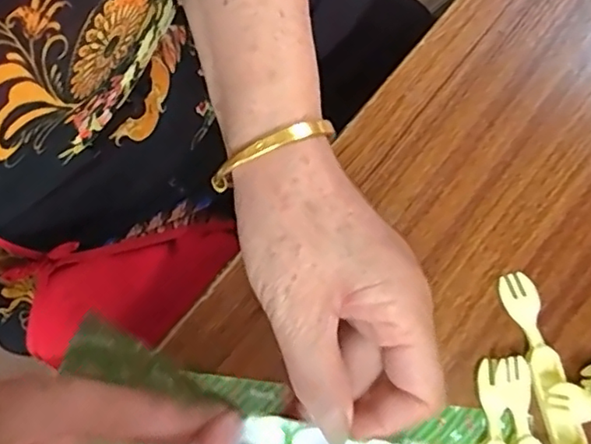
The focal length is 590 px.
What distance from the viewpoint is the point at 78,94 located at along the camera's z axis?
235 millimetres

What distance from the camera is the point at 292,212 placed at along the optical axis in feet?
0.786

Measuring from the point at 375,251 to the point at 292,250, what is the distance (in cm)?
3.4

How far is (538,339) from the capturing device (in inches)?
15.23

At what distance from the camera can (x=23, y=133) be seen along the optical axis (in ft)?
0.711

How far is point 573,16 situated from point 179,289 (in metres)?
0.353

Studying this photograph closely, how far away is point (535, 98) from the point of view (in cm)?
40.3

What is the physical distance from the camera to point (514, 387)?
0.384m

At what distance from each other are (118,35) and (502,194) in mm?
272

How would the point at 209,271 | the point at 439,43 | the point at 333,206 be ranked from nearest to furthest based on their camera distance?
the point at 333,206
the point at 439,43
the point at 209,271

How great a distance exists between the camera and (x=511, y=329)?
389 millimetres

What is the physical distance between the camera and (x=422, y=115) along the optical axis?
1.292ft

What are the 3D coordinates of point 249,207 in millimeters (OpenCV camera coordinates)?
(-20, -7, 245)

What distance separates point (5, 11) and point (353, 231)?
0.154m

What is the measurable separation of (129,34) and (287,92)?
0.241 feet

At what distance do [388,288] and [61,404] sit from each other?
0.144 meters

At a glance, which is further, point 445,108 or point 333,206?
point 445,108

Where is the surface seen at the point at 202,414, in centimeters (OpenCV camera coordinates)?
(-4.0, 7.8, 25.7)

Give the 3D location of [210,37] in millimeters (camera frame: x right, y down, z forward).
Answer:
(-41, -89, 273)

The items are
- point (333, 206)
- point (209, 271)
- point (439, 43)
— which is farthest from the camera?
point (209, 271)

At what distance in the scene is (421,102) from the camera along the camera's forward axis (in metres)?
0.396

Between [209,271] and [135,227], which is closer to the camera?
[135,227]
